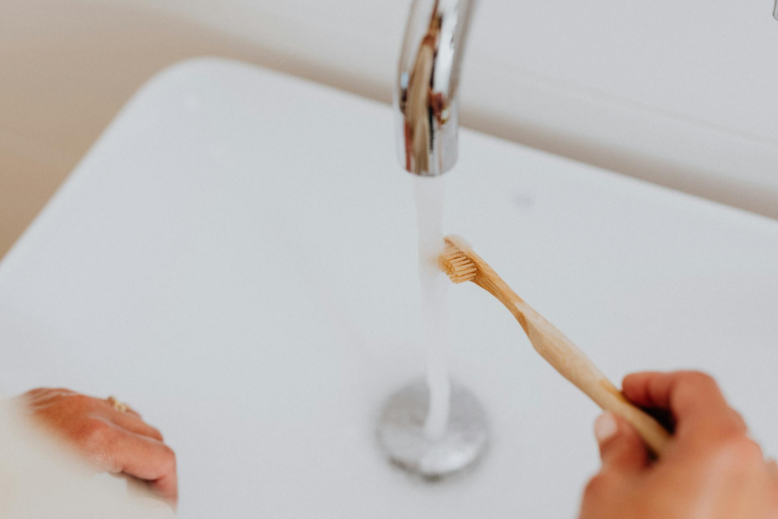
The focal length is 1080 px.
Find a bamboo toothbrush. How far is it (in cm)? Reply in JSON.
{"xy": [550, 341], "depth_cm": 48.9}
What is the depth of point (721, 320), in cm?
63.9
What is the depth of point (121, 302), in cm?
66.6
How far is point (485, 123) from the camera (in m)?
0.723
